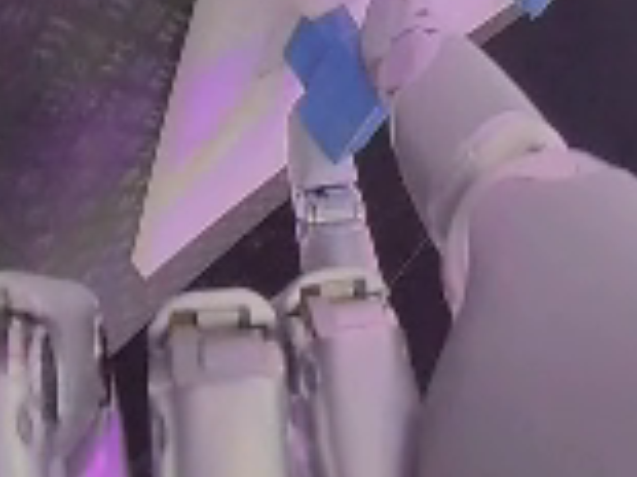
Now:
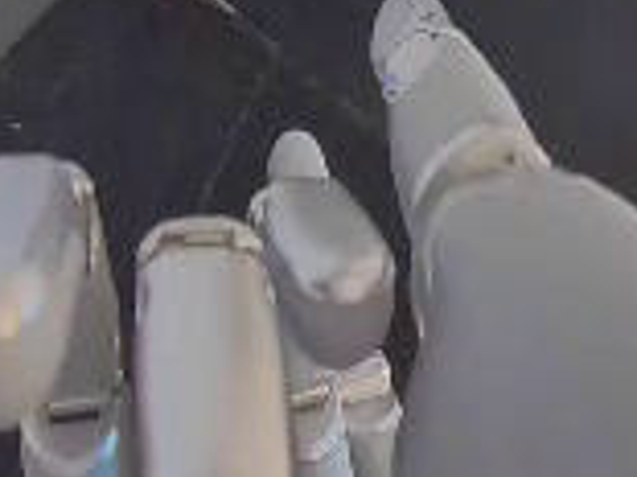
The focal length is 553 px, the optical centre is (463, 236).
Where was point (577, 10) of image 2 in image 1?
out of view
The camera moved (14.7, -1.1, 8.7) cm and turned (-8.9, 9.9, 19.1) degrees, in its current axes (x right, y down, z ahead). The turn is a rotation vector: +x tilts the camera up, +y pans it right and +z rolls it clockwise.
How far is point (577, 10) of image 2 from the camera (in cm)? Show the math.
Match in image 1: out of view, so can't triangulate
Estimated depth: about 105.0 cm
